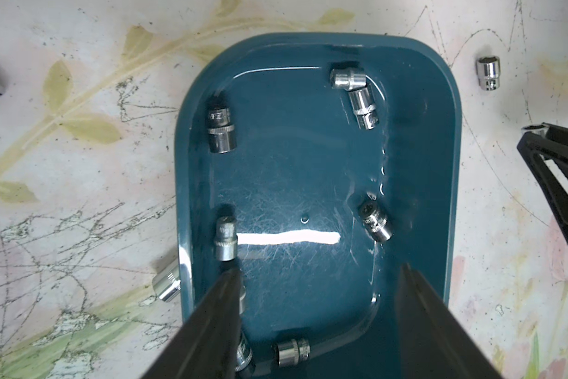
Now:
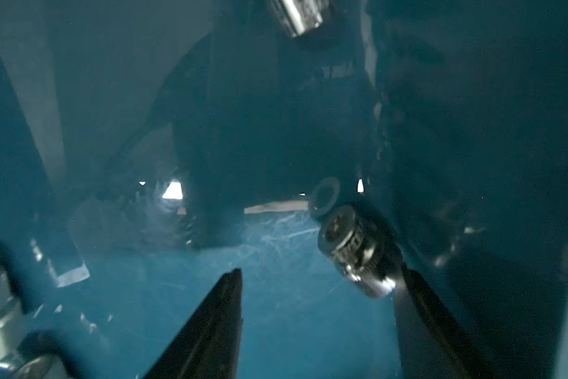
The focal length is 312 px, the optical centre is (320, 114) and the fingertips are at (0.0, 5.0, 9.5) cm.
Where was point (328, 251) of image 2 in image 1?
[366, 219]
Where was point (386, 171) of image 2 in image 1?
[391, 186]
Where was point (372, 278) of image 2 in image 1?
[382, 230]
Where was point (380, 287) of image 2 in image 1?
[385, 236]
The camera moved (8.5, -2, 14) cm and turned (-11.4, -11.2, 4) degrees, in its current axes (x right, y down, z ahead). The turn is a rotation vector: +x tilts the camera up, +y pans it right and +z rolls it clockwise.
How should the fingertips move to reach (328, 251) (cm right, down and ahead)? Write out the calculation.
Same point in image 1: (366, 219)
Lens distortion: small
Without the rotation = (366, 219) rotated by (11.4, 11.2, -4) degrees = (433, 151)
Parallax in x = 433 − 328 = 105 px
Pixels from centre = 433 − 320 = 113 px
Depth = (focal length × move right − pixels from centre × move ahead) / parallax = (312 × 8.5 − 113 × 14) / 105 = (2652 − 1582) / 105 = 1070 / 105 = 10.2 cm
Right of the camera ≈ 0.3 cm
Down from the camera ≈ 4.2 cm
From the fingertips = (right, down, depth) − fingertips = (0.3, 4.2, 10.2) − (0.0, 5.0, 9.5) = (0.3, -0.8, 0.7) cm
Between the fingers? maybe
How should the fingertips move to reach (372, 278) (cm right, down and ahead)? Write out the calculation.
Same point in image 1: (382, 230)
Lens distortion: small
Without the rotation = (382, 230) rotated by (11.4, 11.2, -4) degrees = (450, 161)
Parallax in y = 161 − 278 = -117 px
Pixels from centre = 161 − 114 = 47 px
Depth = (focal length × move down − pixels from centre × move ahead) / parallax = (312 × (-2) − 47 × 14) / (-117) = (-624 − 658) / (-117) = -1282 / (-117) = 11.0 cm
Right of the camera ≈ 1.8 cm
Down from the camera ≈ 5.4 cm
From the fingertips = (right, down, depth) − fingertips = (1.8, 5.4, 11.0) − (0.0, 5.0, 9.5) = (1.8, 0.4, 1.5) cm
Between the fingers? maybe
